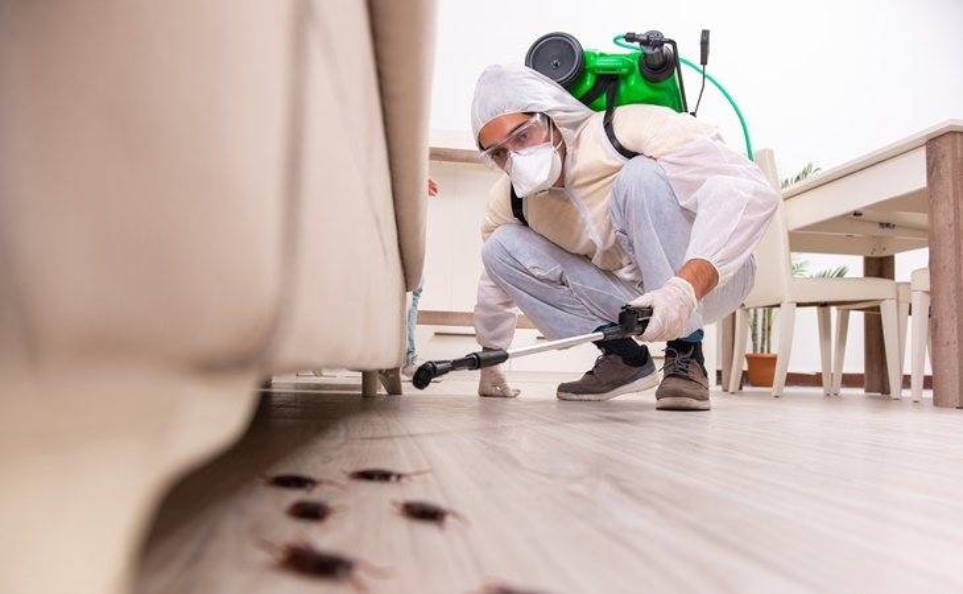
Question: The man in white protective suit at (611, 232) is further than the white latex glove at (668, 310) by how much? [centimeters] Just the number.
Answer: 48

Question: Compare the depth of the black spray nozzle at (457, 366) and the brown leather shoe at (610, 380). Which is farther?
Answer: brown leather shoe

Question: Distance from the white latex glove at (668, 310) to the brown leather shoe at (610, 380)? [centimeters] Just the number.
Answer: 60

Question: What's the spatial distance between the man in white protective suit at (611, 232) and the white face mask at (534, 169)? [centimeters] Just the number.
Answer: 29

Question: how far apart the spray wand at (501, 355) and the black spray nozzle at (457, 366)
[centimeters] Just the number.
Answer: 15

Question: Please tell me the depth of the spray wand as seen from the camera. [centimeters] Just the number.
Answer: 249

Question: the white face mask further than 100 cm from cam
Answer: Yes.

